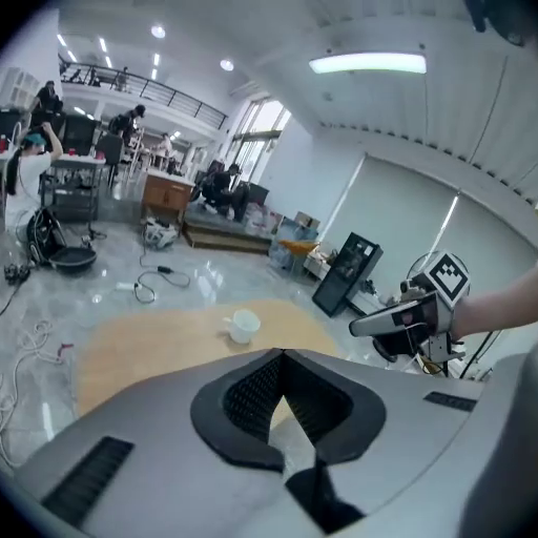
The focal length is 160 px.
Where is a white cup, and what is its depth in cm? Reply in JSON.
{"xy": [244, 324], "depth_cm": 56.6}
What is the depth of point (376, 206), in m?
2.554
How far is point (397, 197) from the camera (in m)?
2.303
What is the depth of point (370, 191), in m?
2.606
